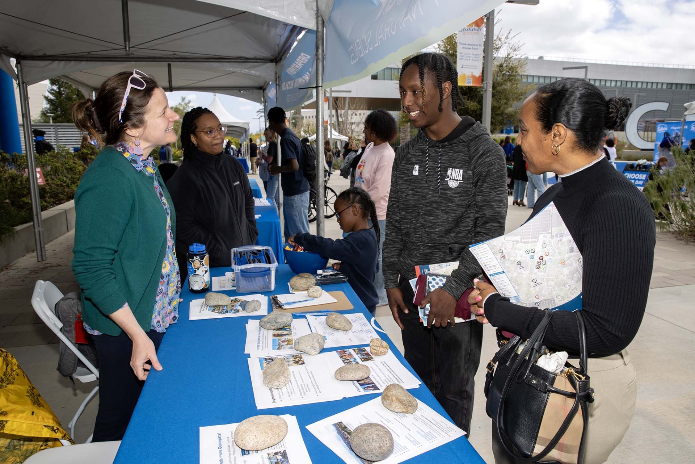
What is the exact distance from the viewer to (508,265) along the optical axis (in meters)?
1.21

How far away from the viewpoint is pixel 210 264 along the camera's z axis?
286 cm

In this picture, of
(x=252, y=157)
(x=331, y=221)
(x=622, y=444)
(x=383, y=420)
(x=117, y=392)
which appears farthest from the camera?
(x=252, y=157)

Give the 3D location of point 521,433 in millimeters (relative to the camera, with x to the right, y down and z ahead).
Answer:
(423, 488, 1066)

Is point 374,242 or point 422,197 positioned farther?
point 374,242

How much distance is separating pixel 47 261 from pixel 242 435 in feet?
21.8

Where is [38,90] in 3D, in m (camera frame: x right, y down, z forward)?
(-28.66, -13.11, 40.75)

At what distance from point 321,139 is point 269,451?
2.60 metres

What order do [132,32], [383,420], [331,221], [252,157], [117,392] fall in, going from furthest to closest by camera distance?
[252,157]
[331,221]
[132,32]
[117,392]
[383,420]

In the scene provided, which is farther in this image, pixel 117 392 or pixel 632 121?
pixel 632 121

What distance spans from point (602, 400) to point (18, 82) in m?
6.85

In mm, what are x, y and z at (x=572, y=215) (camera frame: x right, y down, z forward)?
(588, -42, 1145)

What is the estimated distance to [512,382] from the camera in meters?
1.10

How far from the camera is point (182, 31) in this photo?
4.64 m

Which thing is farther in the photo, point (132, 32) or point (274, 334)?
point (132, 32)

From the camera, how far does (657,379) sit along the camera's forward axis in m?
3.07

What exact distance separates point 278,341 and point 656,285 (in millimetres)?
5113

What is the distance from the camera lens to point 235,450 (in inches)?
41.8

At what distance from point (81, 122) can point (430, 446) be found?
1617 mm

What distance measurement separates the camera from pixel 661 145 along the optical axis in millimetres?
11414

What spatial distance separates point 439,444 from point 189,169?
2293 millimetres

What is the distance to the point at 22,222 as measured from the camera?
7156 millimetres

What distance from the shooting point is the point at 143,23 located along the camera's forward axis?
4.51m
